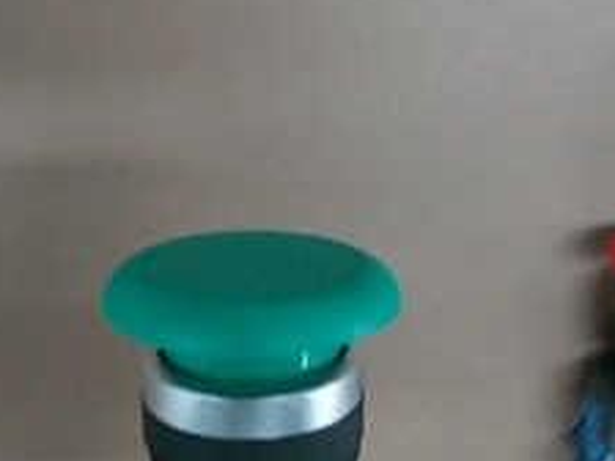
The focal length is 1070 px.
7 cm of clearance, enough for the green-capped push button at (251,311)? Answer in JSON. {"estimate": true}
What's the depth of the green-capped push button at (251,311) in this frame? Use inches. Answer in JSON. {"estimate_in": 5.1}
